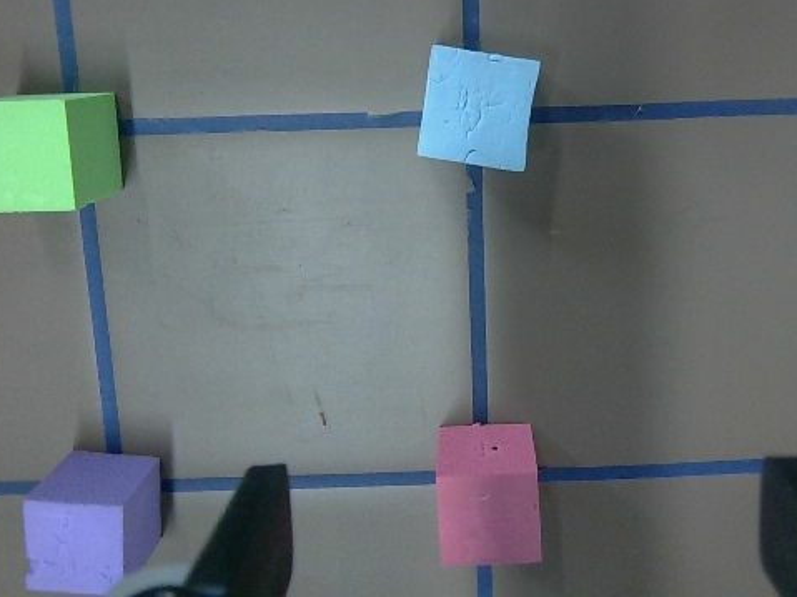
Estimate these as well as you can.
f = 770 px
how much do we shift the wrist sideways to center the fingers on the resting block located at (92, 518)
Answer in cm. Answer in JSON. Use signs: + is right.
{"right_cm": -23.5}

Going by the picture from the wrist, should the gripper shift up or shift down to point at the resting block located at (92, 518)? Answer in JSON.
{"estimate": "down"}

